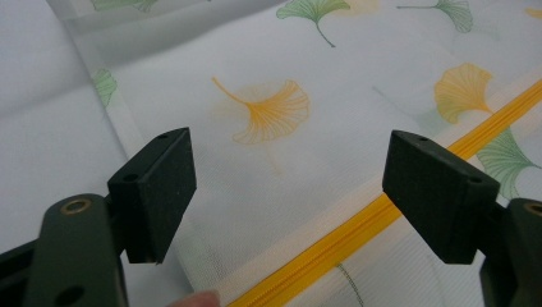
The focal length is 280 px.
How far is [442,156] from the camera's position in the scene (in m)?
0.082

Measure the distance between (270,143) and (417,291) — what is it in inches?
3.54

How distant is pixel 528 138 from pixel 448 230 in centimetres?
12.6

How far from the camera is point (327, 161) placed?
0.138 metres

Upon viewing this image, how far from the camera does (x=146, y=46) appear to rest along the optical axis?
0.172m

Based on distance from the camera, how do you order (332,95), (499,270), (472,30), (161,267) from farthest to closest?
(472,30), (332,95), (161,267), (499,270)

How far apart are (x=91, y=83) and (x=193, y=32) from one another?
0.227 feet

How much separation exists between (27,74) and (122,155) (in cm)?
8.2

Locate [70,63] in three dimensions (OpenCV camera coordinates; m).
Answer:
(-0.117, -0.053, 0.162)

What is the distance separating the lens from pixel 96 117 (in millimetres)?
144

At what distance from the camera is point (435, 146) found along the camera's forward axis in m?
0.089

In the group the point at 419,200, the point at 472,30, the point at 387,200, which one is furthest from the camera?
the point at 472,30

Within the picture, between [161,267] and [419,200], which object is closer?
[419,200]

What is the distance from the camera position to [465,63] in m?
0.183

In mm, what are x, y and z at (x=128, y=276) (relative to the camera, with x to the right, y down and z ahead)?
(-55, 48, 107)

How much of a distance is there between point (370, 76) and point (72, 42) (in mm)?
186

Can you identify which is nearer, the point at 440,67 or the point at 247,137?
the point at 247,137

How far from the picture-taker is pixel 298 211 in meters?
0.124

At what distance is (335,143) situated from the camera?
0.473ft

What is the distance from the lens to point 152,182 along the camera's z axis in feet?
0.231

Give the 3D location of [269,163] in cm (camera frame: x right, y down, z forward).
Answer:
(0.0, 0.5, 13.6)

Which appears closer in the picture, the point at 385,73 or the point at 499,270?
the point at 499,270

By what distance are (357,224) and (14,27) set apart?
23.4 cm
